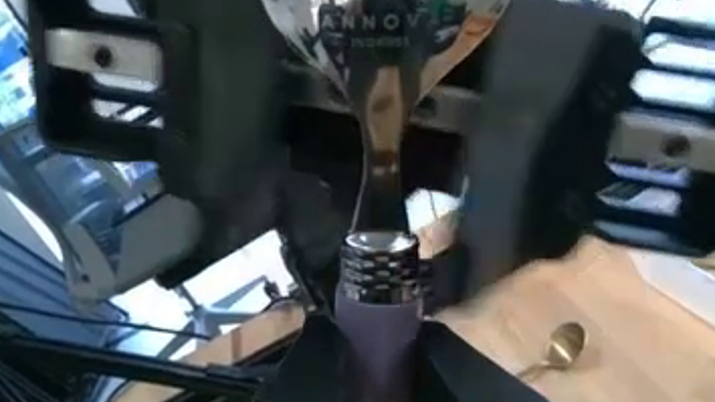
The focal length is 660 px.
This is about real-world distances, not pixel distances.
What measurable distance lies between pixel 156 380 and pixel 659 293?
475 mm

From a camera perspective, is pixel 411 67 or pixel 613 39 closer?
pixel 411 67

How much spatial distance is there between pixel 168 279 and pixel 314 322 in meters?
0.968

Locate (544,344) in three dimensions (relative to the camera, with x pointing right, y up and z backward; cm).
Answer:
(16.0, -12.4, -56.6)

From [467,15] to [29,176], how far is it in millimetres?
2902

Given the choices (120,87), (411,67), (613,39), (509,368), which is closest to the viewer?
(411,67)

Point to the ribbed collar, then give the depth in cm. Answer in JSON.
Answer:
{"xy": [380, 269], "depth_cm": 9.9}

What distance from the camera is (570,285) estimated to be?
0.615 m

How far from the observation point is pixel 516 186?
0.493 feet

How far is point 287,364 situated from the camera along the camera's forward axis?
0.084 m

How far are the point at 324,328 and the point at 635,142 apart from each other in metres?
0.097

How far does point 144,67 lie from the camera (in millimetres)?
162

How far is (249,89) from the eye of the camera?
158 millimetres

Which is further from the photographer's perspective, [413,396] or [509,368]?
[509,368]

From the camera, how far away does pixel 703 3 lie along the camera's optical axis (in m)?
3.132

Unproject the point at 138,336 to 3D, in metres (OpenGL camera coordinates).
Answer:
(-1.003, -0.620, -2.933)

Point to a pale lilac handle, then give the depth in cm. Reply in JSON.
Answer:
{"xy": [378, 378], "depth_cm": 10.2}

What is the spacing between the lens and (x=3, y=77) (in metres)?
3.194

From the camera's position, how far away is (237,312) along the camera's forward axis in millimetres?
2575
